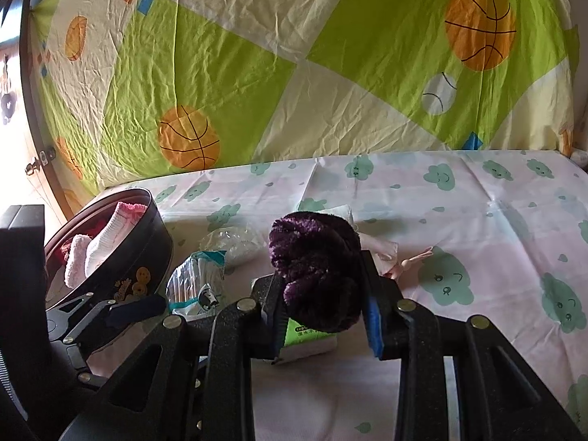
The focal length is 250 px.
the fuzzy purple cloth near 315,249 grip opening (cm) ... 3
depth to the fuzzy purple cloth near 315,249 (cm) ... 9
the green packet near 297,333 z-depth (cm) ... 14
